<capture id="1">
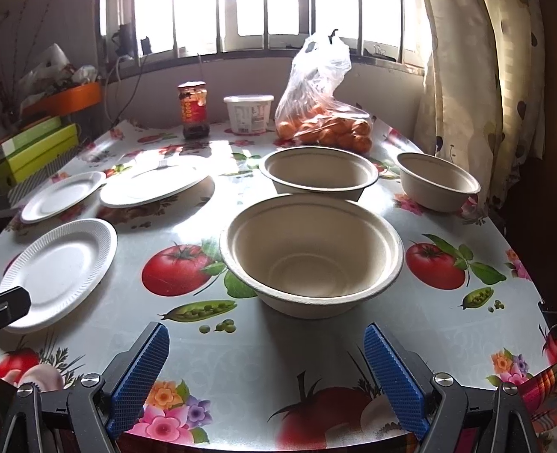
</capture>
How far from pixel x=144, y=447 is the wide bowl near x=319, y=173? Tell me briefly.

~13.1 in

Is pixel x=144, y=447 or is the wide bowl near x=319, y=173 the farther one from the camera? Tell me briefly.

The wide bowl near x=319, y=173.

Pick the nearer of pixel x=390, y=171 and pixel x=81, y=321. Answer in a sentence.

Pixel x=81, y=321 is in front.

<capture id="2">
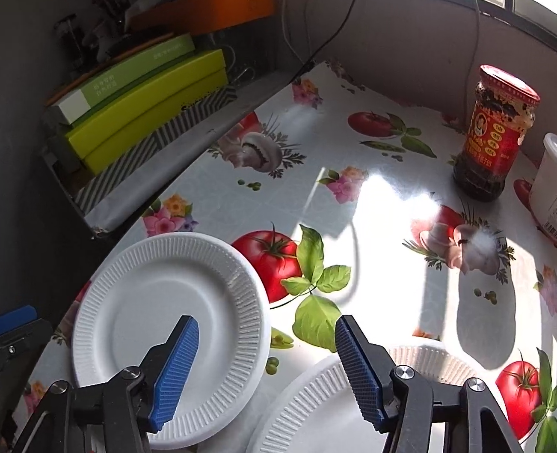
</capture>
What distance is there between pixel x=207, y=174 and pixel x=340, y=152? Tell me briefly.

Roughly 5.9 in in a straight line.

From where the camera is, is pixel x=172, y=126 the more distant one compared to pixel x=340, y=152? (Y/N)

Y

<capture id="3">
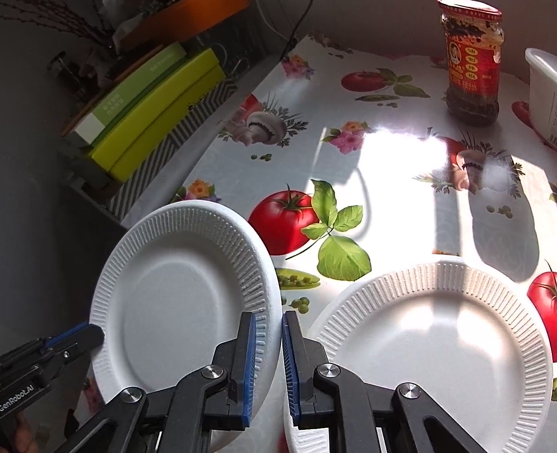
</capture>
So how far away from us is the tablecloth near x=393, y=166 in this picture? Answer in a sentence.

Its depth is about 8.6 in.

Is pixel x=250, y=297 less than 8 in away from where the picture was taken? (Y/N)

Y

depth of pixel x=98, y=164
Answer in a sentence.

That's 12.0 in.

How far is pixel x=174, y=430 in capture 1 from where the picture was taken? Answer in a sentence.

It's 4.1 in away.

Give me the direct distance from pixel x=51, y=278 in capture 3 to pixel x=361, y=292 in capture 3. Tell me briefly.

approx 41.5 in

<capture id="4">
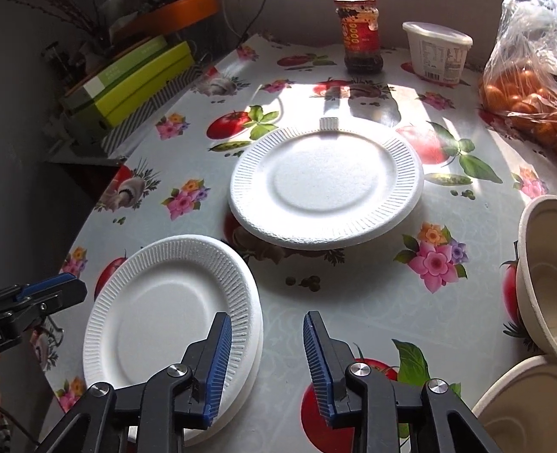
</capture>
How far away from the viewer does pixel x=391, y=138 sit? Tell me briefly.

Close to 9.1 in.

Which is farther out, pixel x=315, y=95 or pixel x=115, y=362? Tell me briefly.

Pixel x=315, y=95, by depth.

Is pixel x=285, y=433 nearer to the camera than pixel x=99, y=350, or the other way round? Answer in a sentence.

The closer one is pixel x=285, y=433.

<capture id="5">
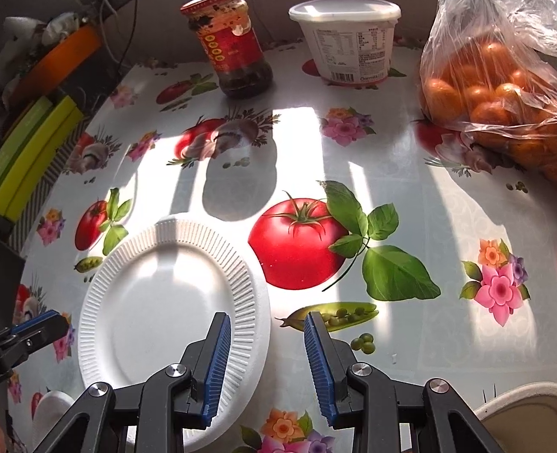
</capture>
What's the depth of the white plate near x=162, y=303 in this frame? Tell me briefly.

About 6.9 in from the camera.

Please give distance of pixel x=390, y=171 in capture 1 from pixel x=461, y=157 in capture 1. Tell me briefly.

Looks like 9.9 in.

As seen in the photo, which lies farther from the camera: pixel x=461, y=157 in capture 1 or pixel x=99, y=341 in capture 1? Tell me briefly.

Probably pixel x=461, y=157 in capture 1.

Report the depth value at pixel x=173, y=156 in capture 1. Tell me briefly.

Maybe 18.6 in.

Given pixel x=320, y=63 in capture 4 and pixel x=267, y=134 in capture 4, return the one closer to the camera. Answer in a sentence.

I'd say pixel x=267, y=134 in capture 4.

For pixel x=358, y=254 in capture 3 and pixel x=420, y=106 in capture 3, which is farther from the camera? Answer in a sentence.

I'd go with pixel x=420, y=106 in capture 3.

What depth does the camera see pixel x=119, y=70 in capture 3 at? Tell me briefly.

Roughly 13.7 in from the viewpoint.

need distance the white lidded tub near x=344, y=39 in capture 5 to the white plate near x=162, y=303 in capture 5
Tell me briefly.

11.1 in or so.

